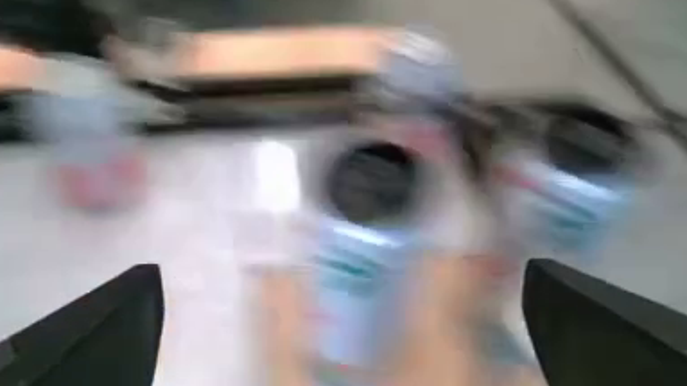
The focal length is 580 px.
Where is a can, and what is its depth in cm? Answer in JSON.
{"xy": [372, 180], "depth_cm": 24.8}
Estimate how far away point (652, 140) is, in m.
1.862
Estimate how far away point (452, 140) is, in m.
0.566
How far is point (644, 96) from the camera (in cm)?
204.0
